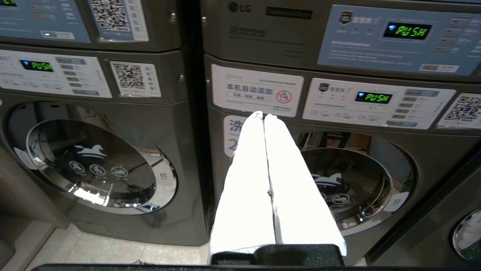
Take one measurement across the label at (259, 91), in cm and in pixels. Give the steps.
Actual size ~ 19.1 cm
Edges: (212, 85), (299, 97)
Apparent size = sqrt((299 - 212)**2 + (97 - 85)**2) = 88 px
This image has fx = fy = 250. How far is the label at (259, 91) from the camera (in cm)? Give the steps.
Distance = focal length * actual size / apparent size = 250 * 19.1 / 88 = 54.3 cm
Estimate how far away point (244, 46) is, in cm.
46.9
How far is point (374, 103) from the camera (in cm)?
51.8
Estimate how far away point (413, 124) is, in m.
0.547
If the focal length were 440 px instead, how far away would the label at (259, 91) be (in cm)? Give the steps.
Distance = focal length * actual size / apparent size = 440 * 19.1 / 88 = 95.5 cm
